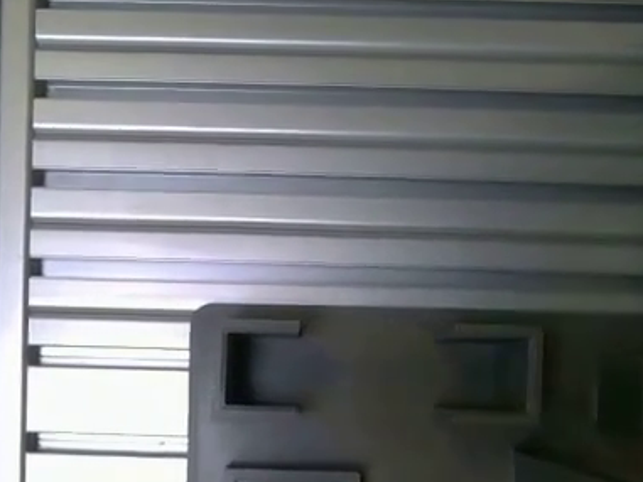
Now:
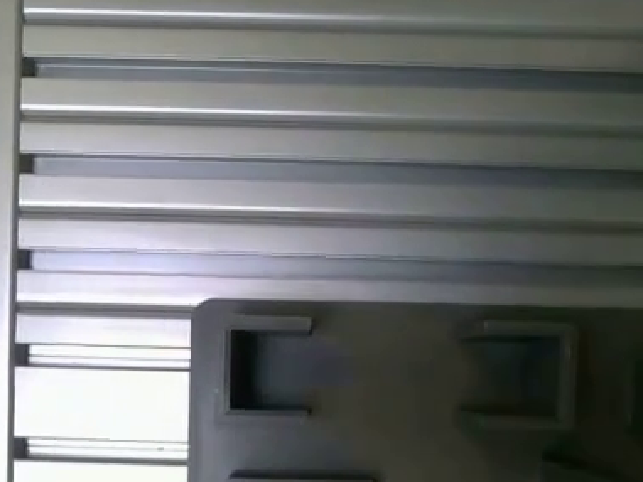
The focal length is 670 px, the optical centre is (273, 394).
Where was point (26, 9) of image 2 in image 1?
[38, 35]
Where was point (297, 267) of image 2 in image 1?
[289, 274]
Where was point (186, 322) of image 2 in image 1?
[186, 325]
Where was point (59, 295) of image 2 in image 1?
[69, 300]
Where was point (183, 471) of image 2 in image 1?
[183, 462]
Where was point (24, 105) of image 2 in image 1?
[36, 124]
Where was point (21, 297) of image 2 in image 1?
[33, 302]
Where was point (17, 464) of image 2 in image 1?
[29, 457]
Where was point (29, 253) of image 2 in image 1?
[41, 261]
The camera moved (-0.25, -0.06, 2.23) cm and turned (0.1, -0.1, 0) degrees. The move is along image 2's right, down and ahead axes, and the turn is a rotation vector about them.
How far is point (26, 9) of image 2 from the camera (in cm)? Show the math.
Match in image 1: (38, 35)
Lens distortion: small
Without the rotation = (38, 35) rotated by (-0.1, 0.1, 0) degrees = (40, 37)
Parallax in y = 37 − 9 = 28 px
Pixels from centre = 37 − 394 = -357 px
Depth = (focal length × move down − pixels from centre × move ahead) ÷ parallax = (670 × (-0.06) − (-357) × 2.23) ÷ 28 = (-40.2 − (-796.11)) ÷ 28 = 755.91 ÷ 28 = 27.0 cm
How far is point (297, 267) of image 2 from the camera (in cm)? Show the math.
Match in image 1: (289, 274)
Lens distortion: small
Without the rotation = (289, 274) rotated by (-0.1, 0.1, 0) degrees = (290, 275)
Parallax in y = 275 − 267 = 8 px, too small to triangulate
Estimated depth ≈ 27.6 cm
